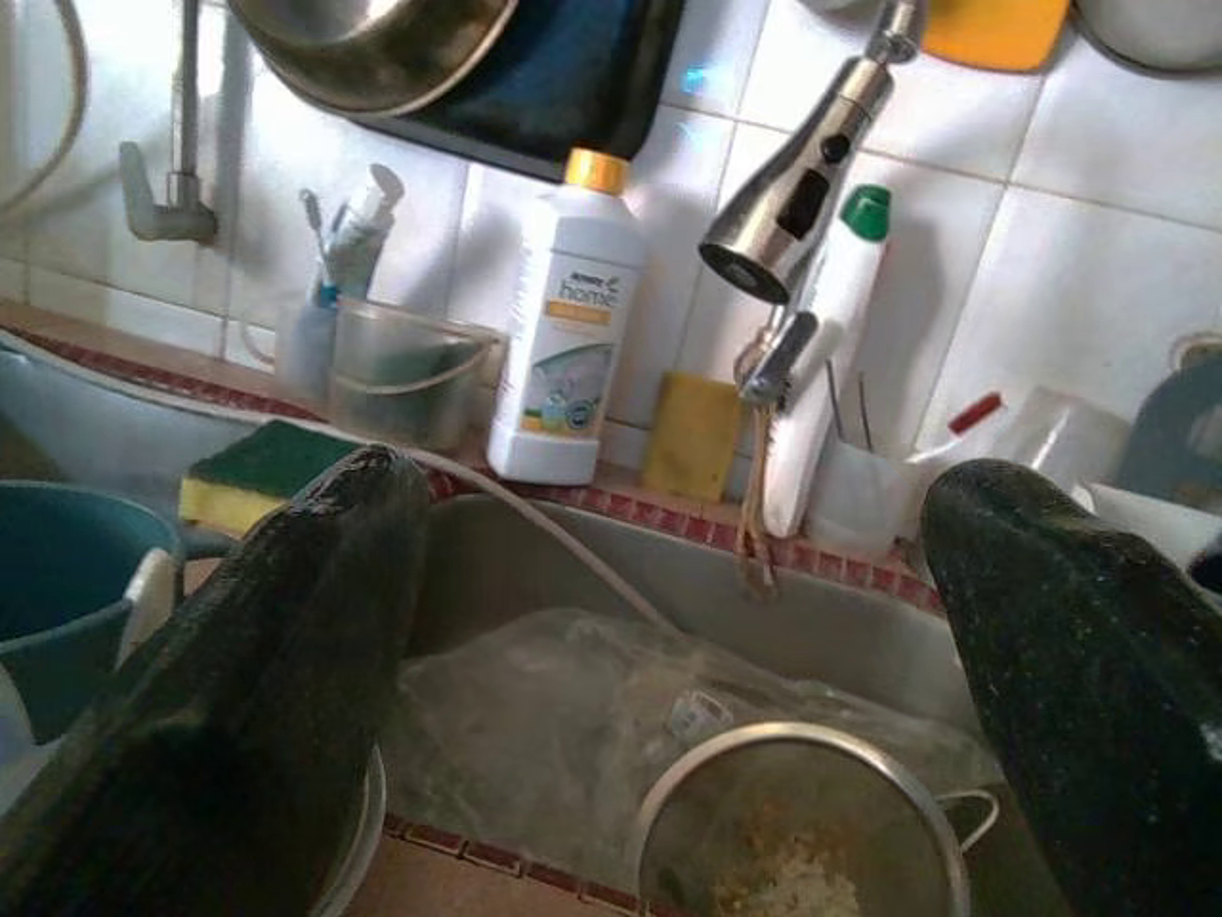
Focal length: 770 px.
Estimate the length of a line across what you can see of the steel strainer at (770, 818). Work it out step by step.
Physical span ≈ 16.2 cm
Endpoints: (638, 818), (946, 818)
Span in pixels = 946 − 638 = 308 px
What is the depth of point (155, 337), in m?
0.67
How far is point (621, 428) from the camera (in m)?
0.61
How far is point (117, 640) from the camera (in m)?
0.16
